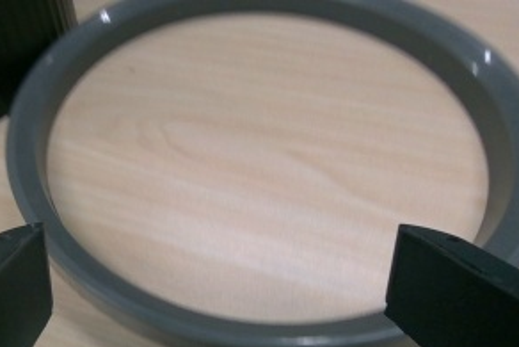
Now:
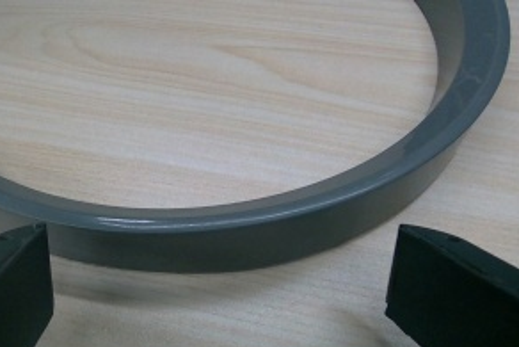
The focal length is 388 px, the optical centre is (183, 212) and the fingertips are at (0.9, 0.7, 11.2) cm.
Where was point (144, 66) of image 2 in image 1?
[225, 167]
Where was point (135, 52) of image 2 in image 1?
[218, 152]
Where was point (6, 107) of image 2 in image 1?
[109, 197]
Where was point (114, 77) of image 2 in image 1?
[199, 175]
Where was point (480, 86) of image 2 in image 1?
out of view
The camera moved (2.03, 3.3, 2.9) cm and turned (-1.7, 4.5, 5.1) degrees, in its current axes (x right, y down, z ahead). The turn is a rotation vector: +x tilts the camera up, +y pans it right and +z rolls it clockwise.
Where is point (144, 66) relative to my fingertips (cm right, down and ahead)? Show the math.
Match in image 1: (225, 167)
Lens distortion: small
Without the rotation = (225, 167) rotated by (1.7, -4.5, -5.1) degrees = (190, 153)
Disparity in y = 153 - 66 = 87 px
Pixels from centre = 153 - 212 = -59 px
Depth = (focal length × move down - pixels from centre × move ahead) / disparity = (388 × 3.3 - (-59) × 2.9) / 87 = (1280.4 - (-171.1)) / 87 = 1451.5 / 87 = 16.7 cm
Right of the camera = (x - centre x) × depth / focal length = (144 - 183) × 16.7 / 388 = -1.7 cm
Down from the camera = (y - centre y) × depth / focal length = (66 - 212) × 16.7 / 388 = -6.3 cm
Offset = (right, down, depth) - fingertips = (-1.7, -6.3, 16.7) - (0.9, 0.7, 11.2) = (-2.6, -7.0, 5.5) cm
Between the fingers? no
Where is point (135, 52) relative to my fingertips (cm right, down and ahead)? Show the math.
Match in image 1: (218, 152)
Lens distortion: small
Without the rotation = (218, 152) rotated by (1.7, -4.5, -5.1) degrees = (182, 139)
Disparity in y = 139 - 52 = 87 px
Pixels from centre = 139 - 212 = -73 px
Depth = (focal length × move down - pixels from centre × move ahead) / disparity = (388 × 3.3 - (-73) × 2.9) / 87 = (1280.4 - (-211.7)) / 87 = 1492.1 / 87 = 17.2 cm
Right of the camera = (x - centre x) × depth / focal length = (135 - 183) × 17.2 / 388 = -2.1 cm
Down from the camera = (y - centre y) × depth / focal length = (52 - 212) × 17.2 / 388 = -7.1 cm
Offset = (right, down, depth) - fingertips = (-2.1, -7.1, 17.2) - (0.9, 0.7, 11.2) = (-3.0, -7.8, 6.0) cm
Between the fingers? no
